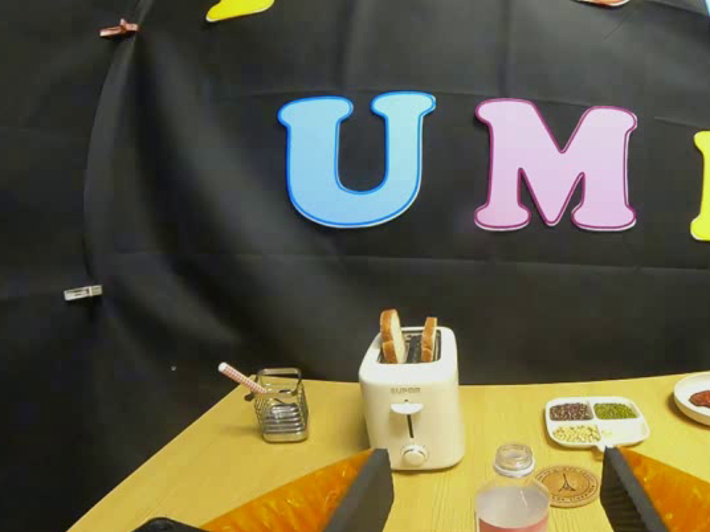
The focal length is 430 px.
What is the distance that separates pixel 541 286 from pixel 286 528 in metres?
0.805

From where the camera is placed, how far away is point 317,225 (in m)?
0.844

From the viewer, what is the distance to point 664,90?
0.713 metres

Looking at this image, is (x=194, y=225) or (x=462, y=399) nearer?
(x=462, y=399)

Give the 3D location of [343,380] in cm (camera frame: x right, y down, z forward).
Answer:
(-3.3, 26.6, 87.1)

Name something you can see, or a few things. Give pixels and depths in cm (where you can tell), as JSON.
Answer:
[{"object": "wire holder", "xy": [282, 405]}, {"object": "round brown coaster", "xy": [566, 485], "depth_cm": 40.1}, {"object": "white toaster", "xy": [409, 404], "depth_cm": 47.1}, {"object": "small clear bottle", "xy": [511, 527]}]

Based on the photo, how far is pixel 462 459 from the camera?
50.7 centimetres

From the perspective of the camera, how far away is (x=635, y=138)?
29.05 inches

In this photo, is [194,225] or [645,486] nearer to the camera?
[645,486]

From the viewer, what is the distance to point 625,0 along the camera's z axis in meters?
0.695

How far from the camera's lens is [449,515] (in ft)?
1.289

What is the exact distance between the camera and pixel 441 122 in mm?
791

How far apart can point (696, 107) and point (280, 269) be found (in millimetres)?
1009

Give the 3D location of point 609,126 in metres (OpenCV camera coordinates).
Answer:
(0.502, -0.348, 0.743)

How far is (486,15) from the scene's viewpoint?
2.465 ft

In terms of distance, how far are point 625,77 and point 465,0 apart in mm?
405

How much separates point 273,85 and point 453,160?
0.421 meters

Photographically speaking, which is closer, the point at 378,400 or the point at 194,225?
the point at 378,400
